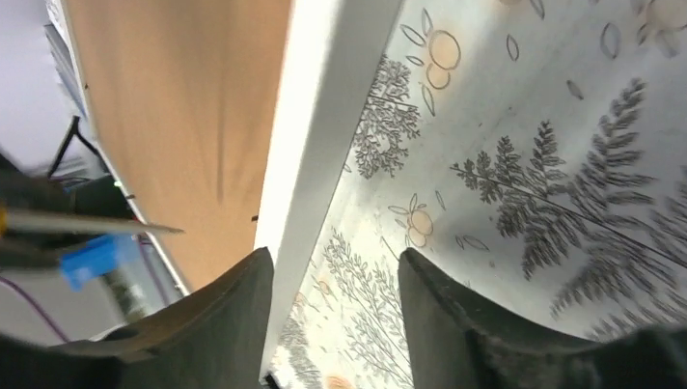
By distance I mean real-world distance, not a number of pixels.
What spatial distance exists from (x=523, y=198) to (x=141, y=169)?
36.2 centimetres

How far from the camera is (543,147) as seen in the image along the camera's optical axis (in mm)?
108

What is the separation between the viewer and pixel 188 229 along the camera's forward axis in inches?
13.21

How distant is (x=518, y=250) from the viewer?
0.124m

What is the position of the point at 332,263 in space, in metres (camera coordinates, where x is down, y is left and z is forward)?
(0.035, 0.006, 0.210)

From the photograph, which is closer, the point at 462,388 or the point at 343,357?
the point at 462,388

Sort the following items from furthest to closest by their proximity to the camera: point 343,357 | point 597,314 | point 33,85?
point 33,85 → point 343,357 → point 597,314

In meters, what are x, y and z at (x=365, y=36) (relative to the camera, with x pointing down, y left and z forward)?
(-0.047, -0.006, 0.125)

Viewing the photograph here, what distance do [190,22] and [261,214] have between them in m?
0.106

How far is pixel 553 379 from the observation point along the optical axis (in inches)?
1.83

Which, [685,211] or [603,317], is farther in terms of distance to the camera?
[603,317]

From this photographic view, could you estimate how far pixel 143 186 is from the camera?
0.403m

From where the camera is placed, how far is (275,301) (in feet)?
0.804

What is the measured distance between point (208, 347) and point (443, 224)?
0.092 m

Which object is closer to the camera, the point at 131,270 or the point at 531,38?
the point at 531,38

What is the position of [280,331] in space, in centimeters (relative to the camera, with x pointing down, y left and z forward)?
(9.8, 4.5, 29.6)

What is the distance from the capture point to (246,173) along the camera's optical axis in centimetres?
21.7

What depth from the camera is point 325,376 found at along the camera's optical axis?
27.0 cm

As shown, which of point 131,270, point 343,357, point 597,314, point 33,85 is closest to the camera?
point 597,314

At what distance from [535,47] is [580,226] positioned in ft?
0.152

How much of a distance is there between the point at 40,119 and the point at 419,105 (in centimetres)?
80.5

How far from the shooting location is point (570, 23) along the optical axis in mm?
93
